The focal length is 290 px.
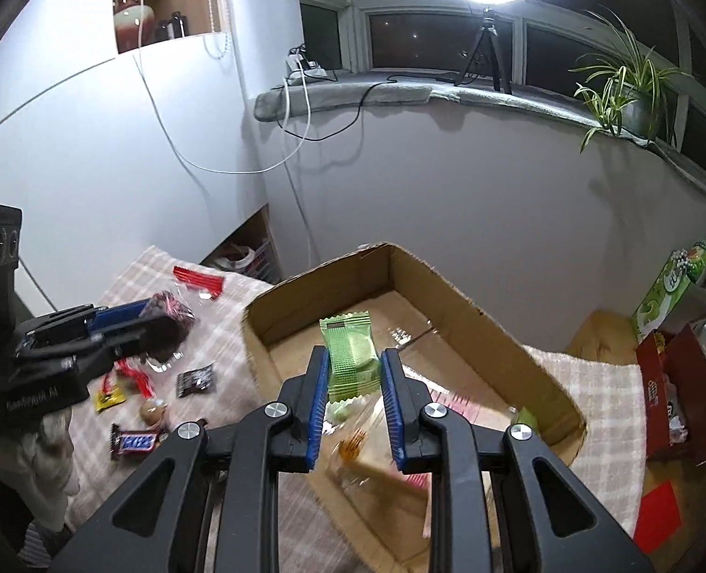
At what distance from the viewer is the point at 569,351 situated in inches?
24.97

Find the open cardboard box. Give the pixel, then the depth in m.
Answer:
[513,352], 0.192 m

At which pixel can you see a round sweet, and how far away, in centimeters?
(153, 410), 21.3 centimeters

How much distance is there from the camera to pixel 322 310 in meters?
0.29

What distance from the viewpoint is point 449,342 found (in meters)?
0.26

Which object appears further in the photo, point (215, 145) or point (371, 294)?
point (215, 145)

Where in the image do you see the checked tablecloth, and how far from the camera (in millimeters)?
(133, 288), 369 millimeters

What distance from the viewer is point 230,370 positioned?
0.27 metres

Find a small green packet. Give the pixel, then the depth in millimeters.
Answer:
(351,356), 119 millimeters

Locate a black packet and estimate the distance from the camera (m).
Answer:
(194,383), 0.244 m

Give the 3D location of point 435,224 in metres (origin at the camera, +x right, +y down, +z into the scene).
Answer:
(0.187, -0.140, 0.620)

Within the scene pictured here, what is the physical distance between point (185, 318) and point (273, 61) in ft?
2.59

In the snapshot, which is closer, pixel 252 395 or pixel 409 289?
pixel 252 395

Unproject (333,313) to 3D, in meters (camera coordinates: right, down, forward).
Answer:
(-0.020, 0.029, 0.302)

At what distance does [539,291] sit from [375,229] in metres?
0.45

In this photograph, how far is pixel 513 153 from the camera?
437 millimetres

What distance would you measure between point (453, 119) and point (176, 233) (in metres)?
0.61

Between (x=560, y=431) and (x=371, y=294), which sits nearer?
(x=560, y=431)

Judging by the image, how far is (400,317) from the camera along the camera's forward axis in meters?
0.29

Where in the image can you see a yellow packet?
[108,397]

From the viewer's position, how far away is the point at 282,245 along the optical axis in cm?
89.3

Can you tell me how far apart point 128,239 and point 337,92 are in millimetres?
514

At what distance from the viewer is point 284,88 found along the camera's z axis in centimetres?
52.8
